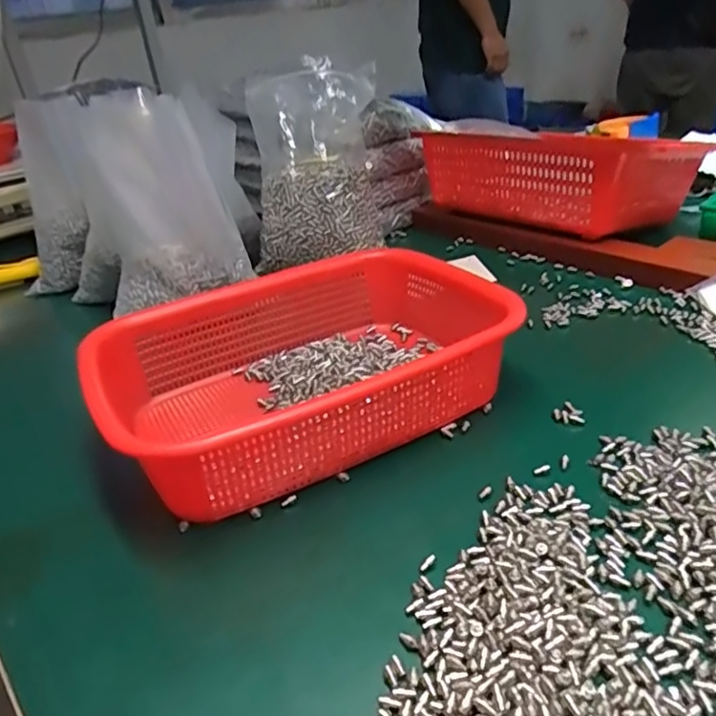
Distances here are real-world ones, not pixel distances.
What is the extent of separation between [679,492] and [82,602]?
1.089 ft

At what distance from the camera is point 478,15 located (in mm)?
1878

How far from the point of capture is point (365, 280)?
54.5cm

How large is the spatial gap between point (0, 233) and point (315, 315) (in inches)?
28.10

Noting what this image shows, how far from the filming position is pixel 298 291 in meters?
0.531

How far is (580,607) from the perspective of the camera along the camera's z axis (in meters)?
0.277

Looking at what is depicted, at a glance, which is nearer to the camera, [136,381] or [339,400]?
[339,400]

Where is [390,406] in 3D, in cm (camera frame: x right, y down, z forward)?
(2.0, 3.0, 37.5)

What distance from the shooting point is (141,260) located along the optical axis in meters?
0.608

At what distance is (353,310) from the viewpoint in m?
0.552

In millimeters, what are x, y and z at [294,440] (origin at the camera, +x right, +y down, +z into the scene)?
(-37, 48, 349)

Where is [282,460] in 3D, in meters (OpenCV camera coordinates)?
(-0.044, 0.060, 0.353)

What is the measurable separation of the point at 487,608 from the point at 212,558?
0.534 feet

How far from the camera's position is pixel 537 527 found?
325 millimetres

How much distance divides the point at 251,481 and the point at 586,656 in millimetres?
194

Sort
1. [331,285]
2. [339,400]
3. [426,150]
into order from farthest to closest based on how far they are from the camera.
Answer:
1. [426,150]
2. [331,285]
3. [339,400]

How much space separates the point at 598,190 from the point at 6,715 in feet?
8.975

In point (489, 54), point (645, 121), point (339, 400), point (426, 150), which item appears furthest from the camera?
point (489, 54)

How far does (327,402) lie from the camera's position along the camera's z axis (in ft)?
1.108

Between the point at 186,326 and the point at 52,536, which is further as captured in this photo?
the point at 186,326

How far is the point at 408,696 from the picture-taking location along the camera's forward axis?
0.829ft

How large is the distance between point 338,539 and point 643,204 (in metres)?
0.522

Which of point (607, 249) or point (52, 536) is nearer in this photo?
point (52, 536)
